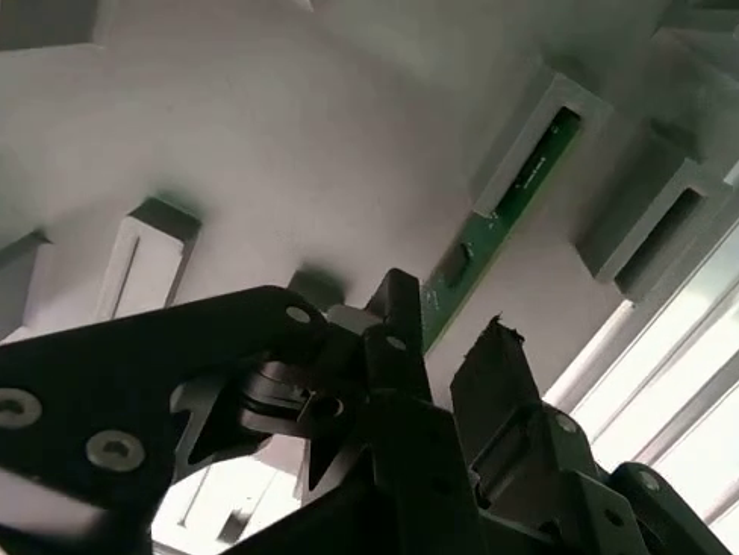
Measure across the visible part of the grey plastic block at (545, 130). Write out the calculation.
True size ≈ 3.5 cm
Edges: (484, 216), (580, 84)
Size in the image = sqrt((580 - 484)^2 + (216 - 84)^2) = 163 px
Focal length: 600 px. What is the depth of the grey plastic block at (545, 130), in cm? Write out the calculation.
Depth = focal length * true size / size in the image = 600 * 3.5 / 163 = 12.9 cm
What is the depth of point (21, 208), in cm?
17.4
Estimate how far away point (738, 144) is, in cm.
15.6
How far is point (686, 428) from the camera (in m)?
0.213
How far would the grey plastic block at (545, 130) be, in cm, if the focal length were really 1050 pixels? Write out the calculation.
Depth = focal length * true size / size in the image = 1050 * 3.5 / 163 = 22.5 cm
